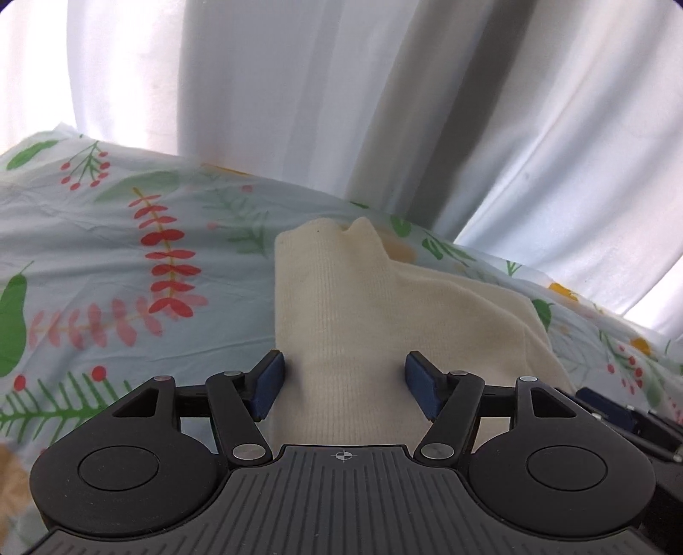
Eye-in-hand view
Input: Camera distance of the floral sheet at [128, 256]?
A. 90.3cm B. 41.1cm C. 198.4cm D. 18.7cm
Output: D. 18.7cm
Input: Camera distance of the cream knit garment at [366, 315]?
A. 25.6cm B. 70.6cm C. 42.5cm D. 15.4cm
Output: D. 15.4cm
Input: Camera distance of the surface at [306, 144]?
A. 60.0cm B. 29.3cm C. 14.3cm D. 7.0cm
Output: B. 29.3cm
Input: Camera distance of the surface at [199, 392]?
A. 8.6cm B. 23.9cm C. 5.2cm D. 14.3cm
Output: A. 8.6cm
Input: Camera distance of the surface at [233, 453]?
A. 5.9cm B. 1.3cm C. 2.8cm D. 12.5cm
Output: A. 5.9cm
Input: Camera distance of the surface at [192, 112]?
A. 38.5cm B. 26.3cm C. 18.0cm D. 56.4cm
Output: B. 26.3cm
